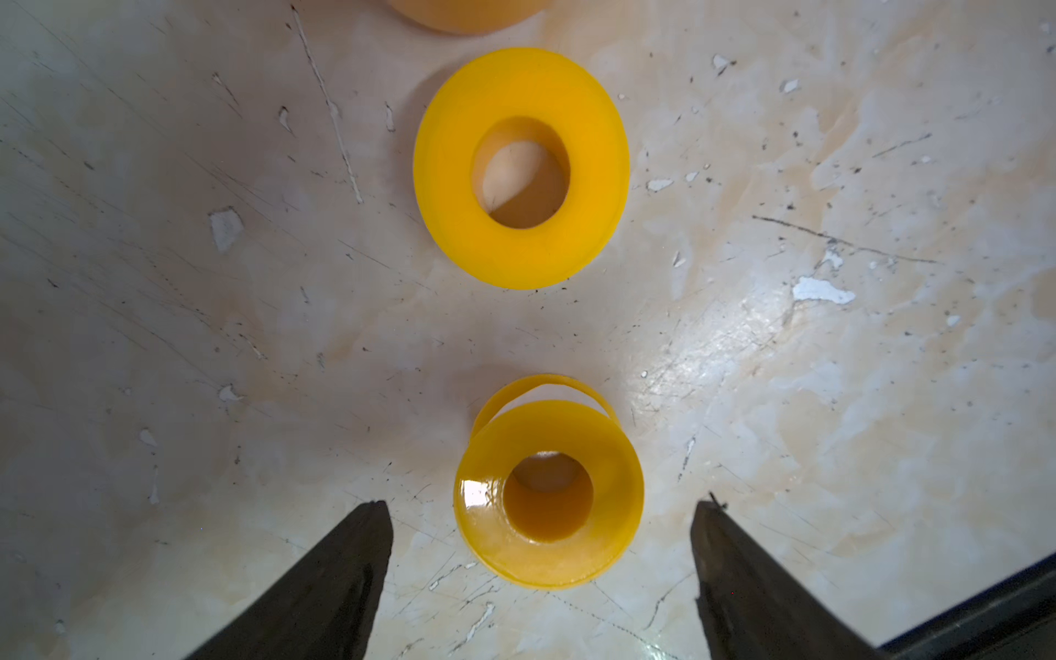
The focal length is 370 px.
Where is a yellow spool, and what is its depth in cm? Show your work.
Position in the image: (548, 539)
Opposite edges: (465, 452), (641, 516)
Apparent size = sqrt((641 - 465)^2 + (516 - 452)^2) = 187 px
Actual size ≈ 5.5 cm
Distance from the camera = focal length * actual size / apparent size = 370 * 5.5 / 187 = 10.9 cm
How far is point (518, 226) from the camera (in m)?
0.121
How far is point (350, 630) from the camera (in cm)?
8.1
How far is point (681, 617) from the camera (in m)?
0.143
